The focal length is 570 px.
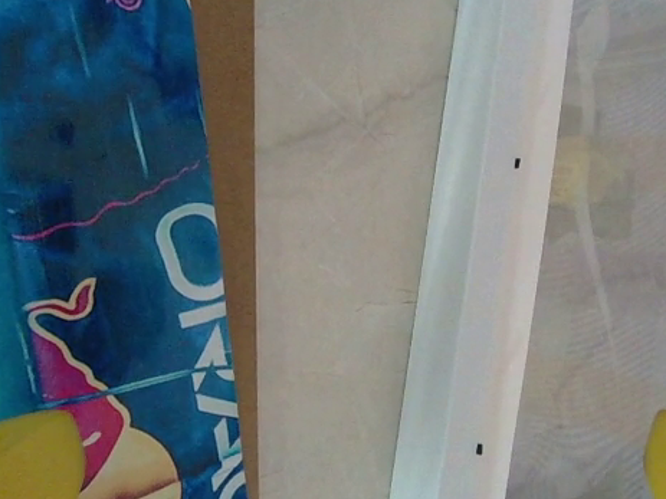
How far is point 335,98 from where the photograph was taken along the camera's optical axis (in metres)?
0.198

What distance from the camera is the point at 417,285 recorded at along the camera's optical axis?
226 millimetres

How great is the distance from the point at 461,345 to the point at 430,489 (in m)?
0.055

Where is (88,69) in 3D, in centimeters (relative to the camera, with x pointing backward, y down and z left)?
(-15.1, -4.8, 6.5)

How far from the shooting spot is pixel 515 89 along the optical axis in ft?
0.707

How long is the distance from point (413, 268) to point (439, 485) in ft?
0.268

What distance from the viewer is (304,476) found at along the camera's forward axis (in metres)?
0.202

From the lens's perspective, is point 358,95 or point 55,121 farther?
point 358,95

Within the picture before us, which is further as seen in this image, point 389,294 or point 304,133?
point 389,294

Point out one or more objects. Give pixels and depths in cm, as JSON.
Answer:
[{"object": "table", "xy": [338, 168], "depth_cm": 20.1}, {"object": "backing board", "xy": [223, 30], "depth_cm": 17.2}]

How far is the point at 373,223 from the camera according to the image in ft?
0.694

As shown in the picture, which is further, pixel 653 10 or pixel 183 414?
pixel 653 10

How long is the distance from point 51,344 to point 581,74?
263 millimetres

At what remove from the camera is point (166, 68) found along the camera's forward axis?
0.162 meters

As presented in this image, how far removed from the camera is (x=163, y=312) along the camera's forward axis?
167 mm

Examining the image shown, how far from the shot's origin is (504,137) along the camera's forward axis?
214 mm

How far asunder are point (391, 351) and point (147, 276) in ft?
0.328

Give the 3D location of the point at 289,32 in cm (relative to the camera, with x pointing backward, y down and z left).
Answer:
(-18.6, -7.2, 1.4)
